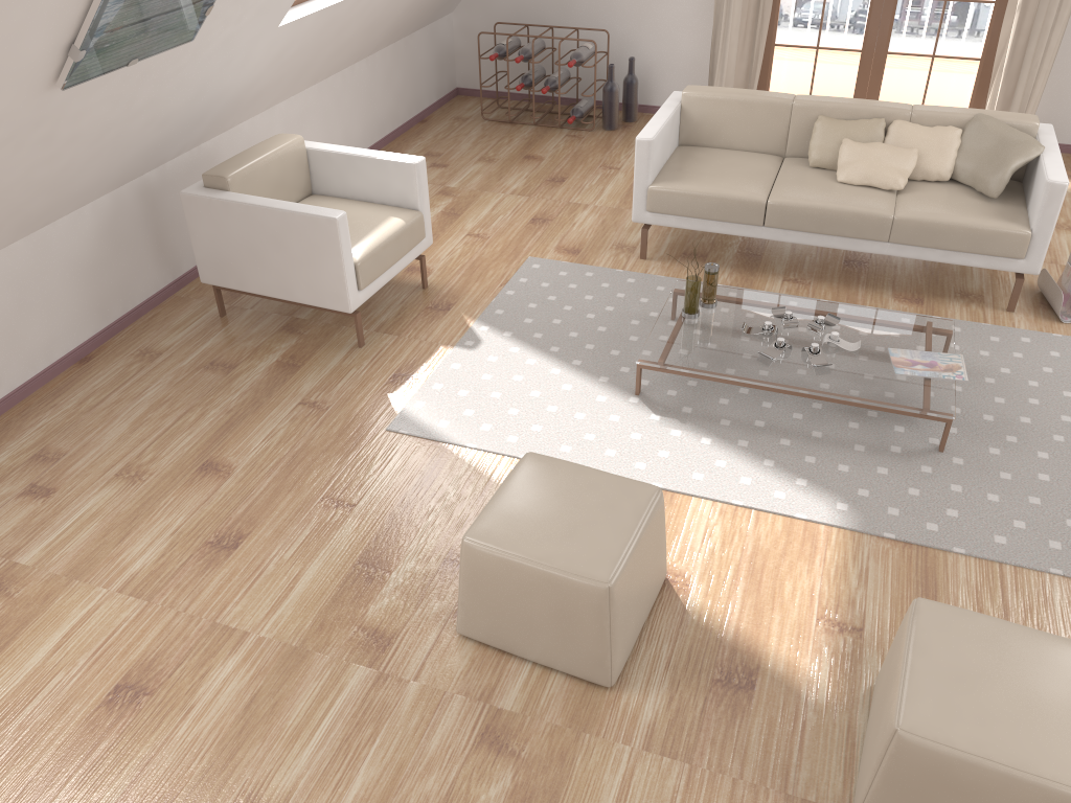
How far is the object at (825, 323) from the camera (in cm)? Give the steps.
Edges: (809, 329), (836, 315)
Actual size ≈ 12.6 cm
Apparent size = √((836 - 809)² + (329 - 315)²) = 30 px
Focal length ≈ 930 px
Depth = focal length · actual size / apparent size = 930 · 12.6 / 30 = 390.6 cm
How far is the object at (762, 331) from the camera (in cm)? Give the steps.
Edges: (742, 329), (776, 329)
Actual size ≈ 14.2 cm
Apparent size = 776 - 742 = 34 px
Depth = focal length · actual size / apparent size = 930 · 14.2 / 34 = 388.4 cm
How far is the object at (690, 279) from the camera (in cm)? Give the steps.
Edges: (696, 249), (693, 318)
Actual size ≈ 28.4 cm
Apparent size = √((696 - 693)² + (318 - 249)²) = 69 px
Depth = focal length · actual size / apparent size = 930 · 28.4 / 69 = 382.8 cm
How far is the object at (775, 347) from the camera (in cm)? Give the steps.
Edges: (758, 352), (789, 351)
Actual size ≈ 12.4 cm
Apparent size = √((789 - 758)² + (352 - 351)²) = 31 px
Depth = focal length · actual size / apparent size = 930 · 12.4 / 31 = 372.0 cm
